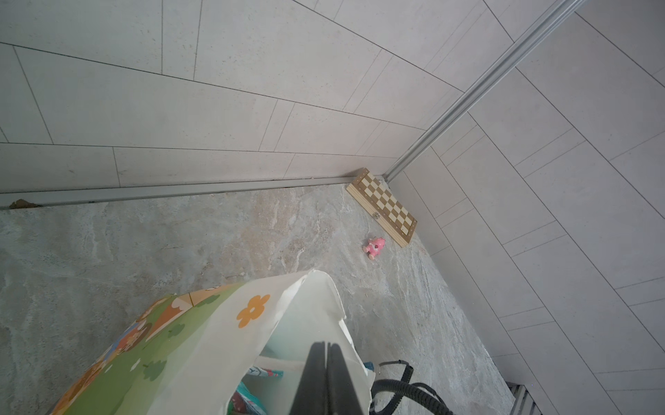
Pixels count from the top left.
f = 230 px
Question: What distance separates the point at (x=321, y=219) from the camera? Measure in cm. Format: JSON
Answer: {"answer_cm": 59.3}

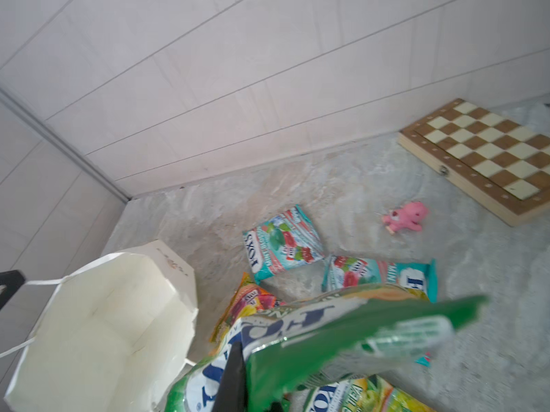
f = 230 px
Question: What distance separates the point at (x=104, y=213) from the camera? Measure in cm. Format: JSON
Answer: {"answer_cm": 77.7}

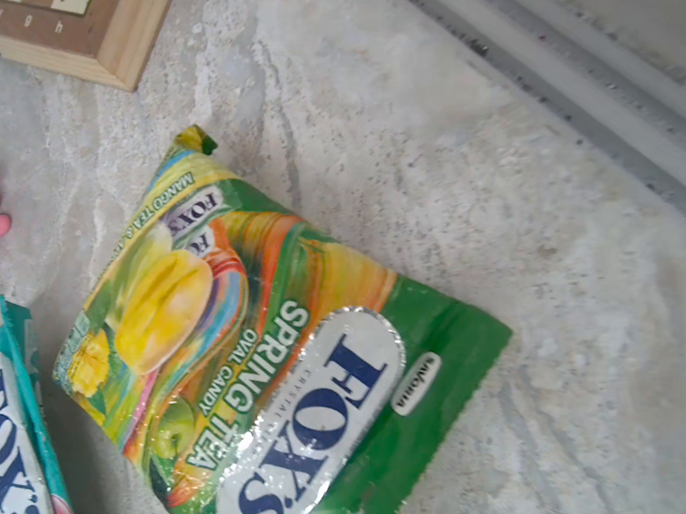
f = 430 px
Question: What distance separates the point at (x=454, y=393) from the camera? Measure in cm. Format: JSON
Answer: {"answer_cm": 14.5}

